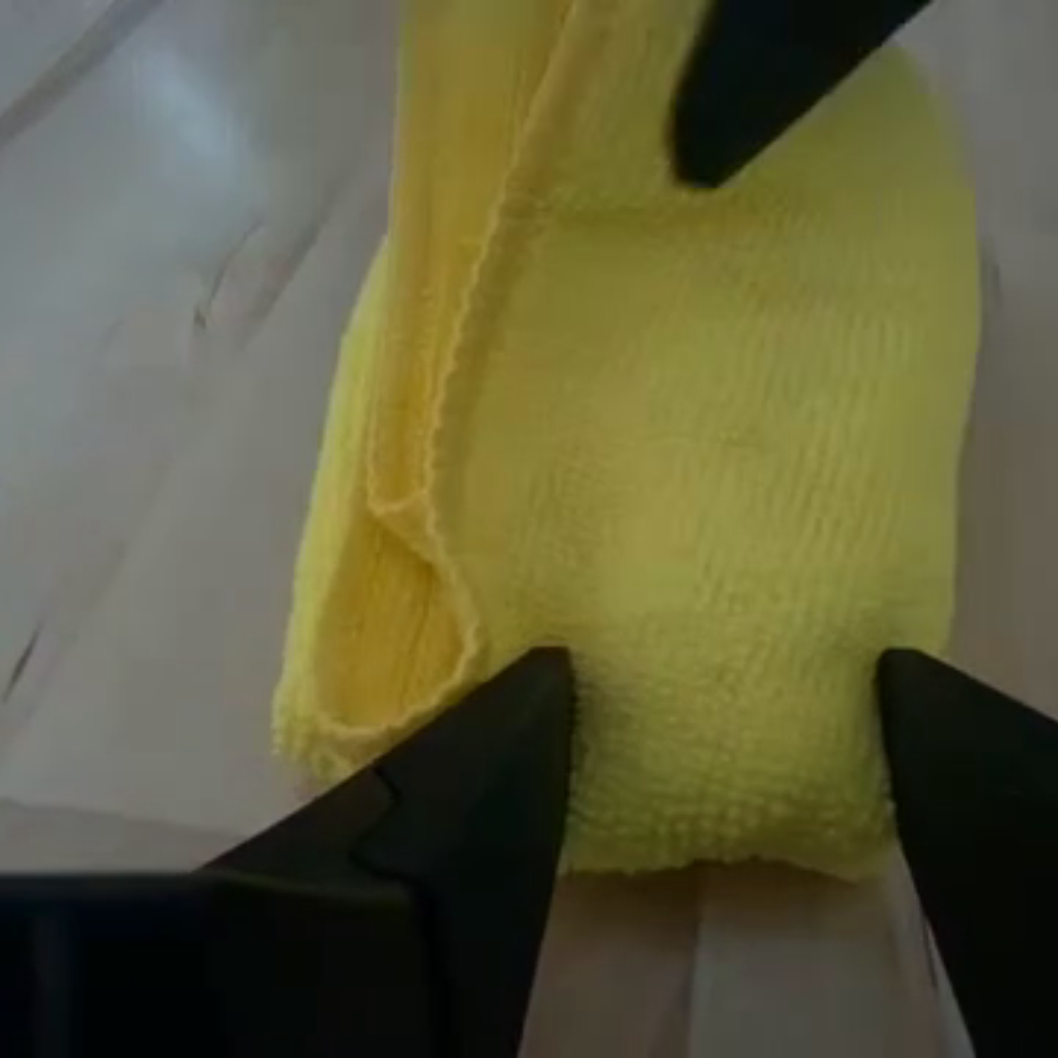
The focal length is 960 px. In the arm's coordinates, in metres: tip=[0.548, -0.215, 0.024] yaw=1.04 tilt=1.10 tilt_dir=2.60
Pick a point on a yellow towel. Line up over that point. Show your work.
Yellow towel: at (677, 442)
Spot straight below the gripper: (741, 703)
Gap right in the image ≈ -0.008 m
Gap up in the image ≈ 0.024 m
Image right, in the arm's axes = (cos(yaw), sin(yaw)) = (cos(1.04), sin(1.04)) = (0.506, 0.862)
Image up, in the arm's axes = (-sin(yaw), cos(yaw)) = (-0.862, 0.506)
Move = gap right × image right + gap up × image up = -0.008 × (0.506, 0.862) + 0.024 × (-0.862, 0.506) = (-0.025, 0.005) m
New position = tip + move = (0.548, -0.215) + (-0.025, 0.005) = (0.523, -0.210) m
Distance to move = √((-0.025)² + 0.005²) = 0.025 m
Lined up to begin with (within 0.02 m)? 0.025 ≥ 0.02, so no
